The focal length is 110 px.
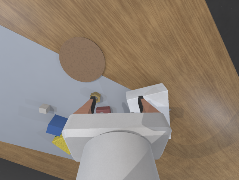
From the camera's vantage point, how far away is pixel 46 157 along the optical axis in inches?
17.54

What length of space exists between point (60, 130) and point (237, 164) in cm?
77.3

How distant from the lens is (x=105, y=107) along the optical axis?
12.15 inches

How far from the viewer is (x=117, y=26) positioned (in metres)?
0.213

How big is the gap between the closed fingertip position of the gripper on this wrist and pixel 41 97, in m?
0.243

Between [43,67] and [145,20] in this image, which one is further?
[43,67]

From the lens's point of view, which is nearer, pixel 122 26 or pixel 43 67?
pixel 122 26

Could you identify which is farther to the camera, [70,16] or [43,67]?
[43,67]

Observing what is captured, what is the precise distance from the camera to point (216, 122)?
1.154ft

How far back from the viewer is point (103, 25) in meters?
0.212

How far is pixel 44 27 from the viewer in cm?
21.2

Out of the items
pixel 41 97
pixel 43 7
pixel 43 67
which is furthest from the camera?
pixel 41 97

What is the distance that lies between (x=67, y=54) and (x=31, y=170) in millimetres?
2469

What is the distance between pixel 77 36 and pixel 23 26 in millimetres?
104

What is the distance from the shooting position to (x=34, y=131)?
0.363 metres

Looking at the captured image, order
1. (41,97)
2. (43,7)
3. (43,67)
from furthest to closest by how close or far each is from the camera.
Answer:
(41,97)
(43,67)
(43,7)

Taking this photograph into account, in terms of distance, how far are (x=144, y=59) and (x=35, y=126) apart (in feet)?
1.302

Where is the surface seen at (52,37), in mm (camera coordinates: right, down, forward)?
(-138, -108, 221)

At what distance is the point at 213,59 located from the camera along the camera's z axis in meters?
0.248

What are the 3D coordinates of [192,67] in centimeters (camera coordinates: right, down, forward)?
(17.4, -5.3, 25.7)

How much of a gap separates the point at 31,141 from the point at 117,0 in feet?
1.675

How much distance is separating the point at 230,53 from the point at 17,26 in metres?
1.281

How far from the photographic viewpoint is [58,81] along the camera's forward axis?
0.271 m

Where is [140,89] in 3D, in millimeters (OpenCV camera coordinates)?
(55, -1, 277)

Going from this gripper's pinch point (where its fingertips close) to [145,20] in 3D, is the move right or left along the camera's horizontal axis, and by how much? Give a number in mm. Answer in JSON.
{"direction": "right", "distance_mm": 55}

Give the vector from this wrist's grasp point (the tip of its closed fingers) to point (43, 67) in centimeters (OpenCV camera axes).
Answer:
(-17.5, -6.7, 7.8)
